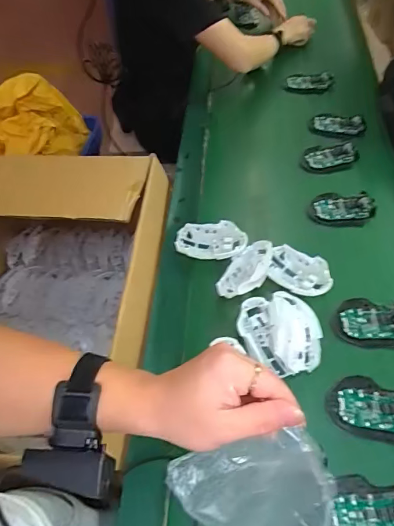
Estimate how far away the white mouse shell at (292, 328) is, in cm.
57.1
